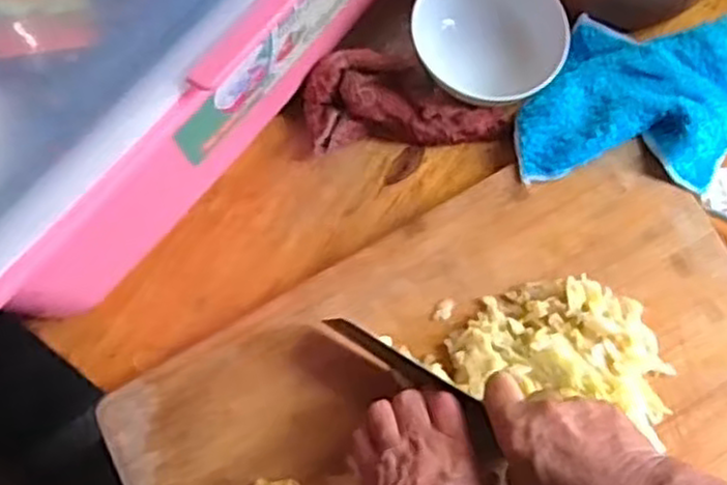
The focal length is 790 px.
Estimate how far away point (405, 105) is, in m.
0.585
